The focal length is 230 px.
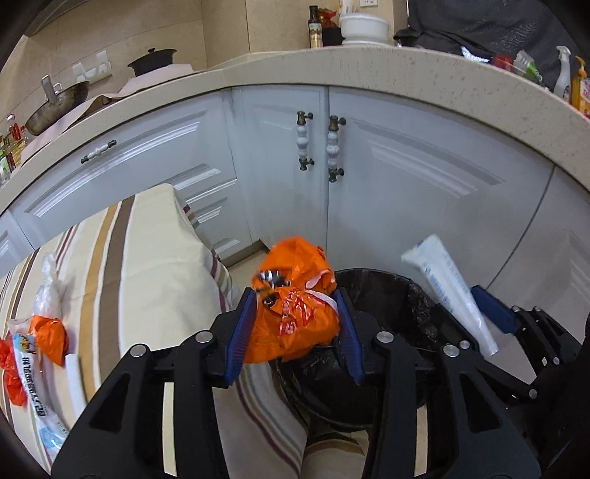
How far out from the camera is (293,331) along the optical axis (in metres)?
0.106

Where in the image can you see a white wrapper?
(37,398)

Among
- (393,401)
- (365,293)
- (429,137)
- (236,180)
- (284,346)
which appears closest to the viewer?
(393,401)

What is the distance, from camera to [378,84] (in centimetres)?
21.1

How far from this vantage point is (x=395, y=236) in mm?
349

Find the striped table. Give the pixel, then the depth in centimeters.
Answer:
[155, 258], 20.0 centimeters

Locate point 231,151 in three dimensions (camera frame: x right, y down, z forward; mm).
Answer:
(-207, -280, 678)

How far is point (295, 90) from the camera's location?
1.177ft

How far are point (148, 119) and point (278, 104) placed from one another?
35.9 centimetres

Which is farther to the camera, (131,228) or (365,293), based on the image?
(365,293)

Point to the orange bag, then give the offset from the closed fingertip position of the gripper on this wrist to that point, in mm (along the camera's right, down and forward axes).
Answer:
(295, 313), offset (0, 3, -21)

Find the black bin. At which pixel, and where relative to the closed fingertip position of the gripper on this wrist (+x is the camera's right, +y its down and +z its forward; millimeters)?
[379,295], offset (152, 69, 255)

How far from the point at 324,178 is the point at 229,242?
57.4 cm

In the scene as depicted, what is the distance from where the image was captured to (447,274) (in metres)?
0.151

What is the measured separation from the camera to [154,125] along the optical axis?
0.473m

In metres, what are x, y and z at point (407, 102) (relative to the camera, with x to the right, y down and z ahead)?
(0.136, -0.167, 0.218)

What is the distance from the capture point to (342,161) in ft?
1.211

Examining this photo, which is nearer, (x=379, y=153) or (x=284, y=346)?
(x=284, y=346)

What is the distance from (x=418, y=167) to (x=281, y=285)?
0.804ft

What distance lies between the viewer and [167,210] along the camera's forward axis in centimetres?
26.8

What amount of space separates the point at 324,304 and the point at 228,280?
189 mm
